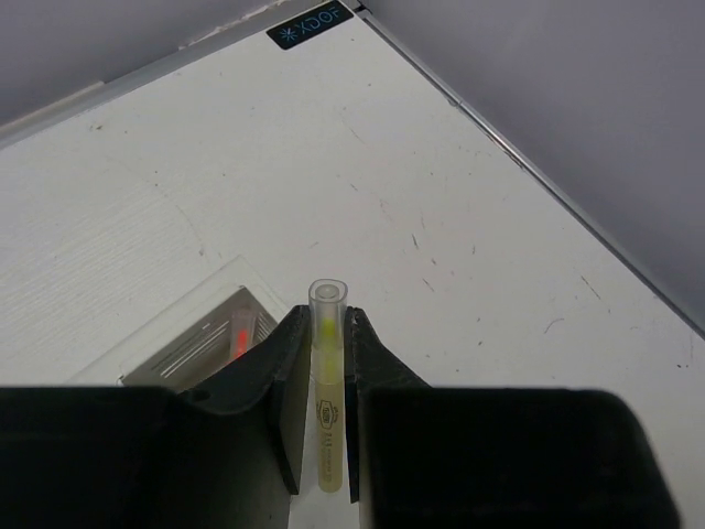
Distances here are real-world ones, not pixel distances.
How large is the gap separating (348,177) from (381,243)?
0.246 ft

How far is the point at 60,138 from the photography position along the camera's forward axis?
383 mm

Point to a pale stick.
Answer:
(327, 368)

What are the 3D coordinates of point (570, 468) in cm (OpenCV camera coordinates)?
(1.6, 1.4, 3.1)

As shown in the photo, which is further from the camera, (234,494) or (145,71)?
(145,71)

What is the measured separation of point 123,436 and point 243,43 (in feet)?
1.680

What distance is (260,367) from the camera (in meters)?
0.091

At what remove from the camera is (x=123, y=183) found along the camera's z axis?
1.240ft

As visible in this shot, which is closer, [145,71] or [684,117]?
[684,117]

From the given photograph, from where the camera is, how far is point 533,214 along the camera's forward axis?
1.485 feet

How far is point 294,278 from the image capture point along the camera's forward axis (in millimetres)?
376

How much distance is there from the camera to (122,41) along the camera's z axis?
0.410m

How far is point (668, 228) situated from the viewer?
45.9 cm

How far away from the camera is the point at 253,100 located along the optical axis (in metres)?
0.439

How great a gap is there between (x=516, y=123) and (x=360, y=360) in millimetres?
501

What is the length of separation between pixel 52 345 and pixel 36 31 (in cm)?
25.4

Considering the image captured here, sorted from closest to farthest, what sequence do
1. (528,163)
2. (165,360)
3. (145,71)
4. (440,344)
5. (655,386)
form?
(165,360), (440,344), (655,386), (145,71), (528,163)

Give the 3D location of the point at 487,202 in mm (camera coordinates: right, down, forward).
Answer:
(148, -69, 447)
